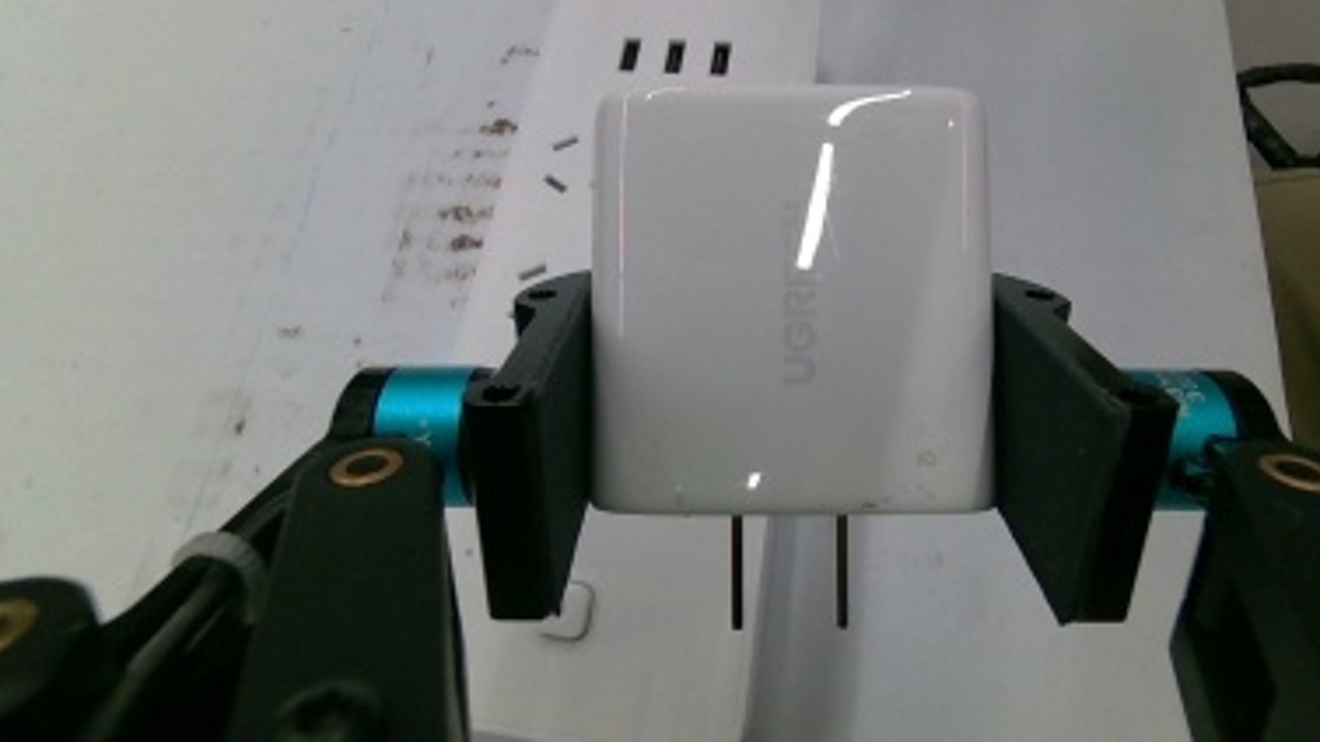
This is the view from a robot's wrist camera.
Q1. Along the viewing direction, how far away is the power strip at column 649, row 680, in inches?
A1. approx. 6.4 in

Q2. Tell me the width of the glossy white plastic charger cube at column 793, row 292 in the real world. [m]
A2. approx. 0.042 m

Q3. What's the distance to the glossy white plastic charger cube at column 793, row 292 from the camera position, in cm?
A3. approx. 7.8 cm

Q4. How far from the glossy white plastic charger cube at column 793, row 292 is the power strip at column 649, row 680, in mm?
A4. approx. 118 mm

